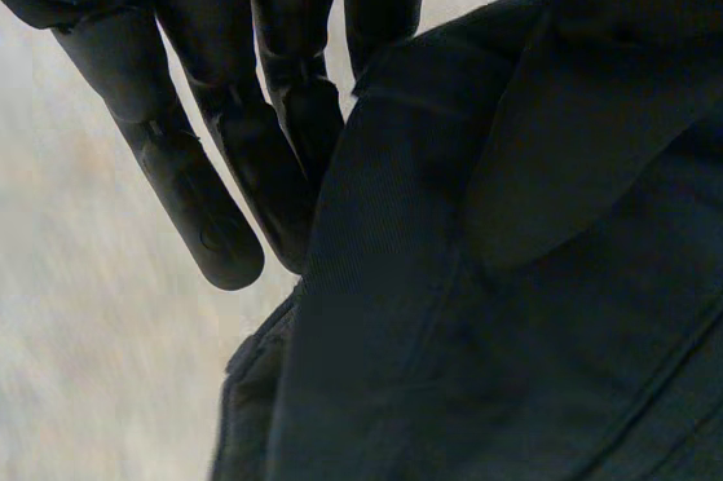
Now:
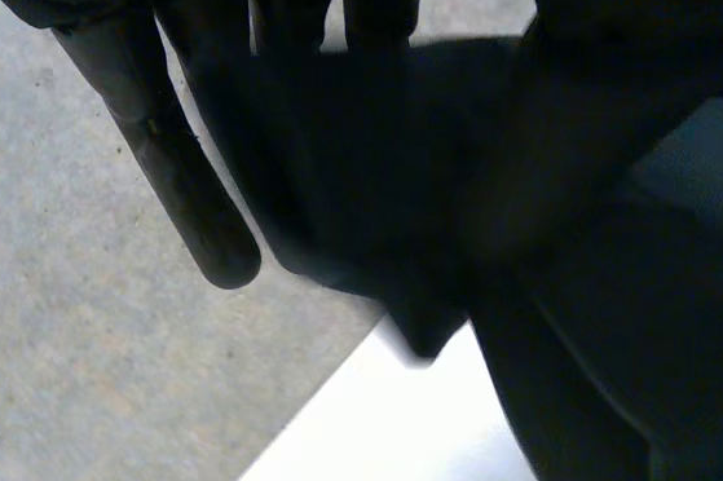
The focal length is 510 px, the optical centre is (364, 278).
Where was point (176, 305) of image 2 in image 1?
[278, 289]
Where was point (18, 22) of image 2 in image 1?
hidden
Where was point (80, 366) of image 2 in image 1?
[193, 341]
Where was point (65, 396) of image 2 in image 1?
[179, 368]
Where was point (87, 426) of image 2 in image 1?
[197, 396]
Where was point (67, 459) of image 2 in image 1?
[180, 425]
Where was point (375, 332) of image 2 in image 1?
hidden
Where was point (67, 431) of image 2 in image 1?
[181, 400]
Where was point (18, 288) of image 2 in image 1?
[143, 269]
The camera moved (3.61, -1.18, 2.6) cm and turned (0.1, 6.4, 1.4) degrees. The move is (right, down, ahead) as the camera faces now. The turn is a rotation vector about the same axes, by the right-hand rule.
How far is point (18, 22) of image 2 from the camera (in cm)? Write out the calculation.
Match in image 1: hidden, so can't triangulate
Estimated depth ≈ 45.3 cm
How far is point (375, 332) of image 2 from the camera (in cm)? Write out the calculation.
Match in image 1: hidden, so can't triangulate
Estimated depth ≈ 57.2 cm
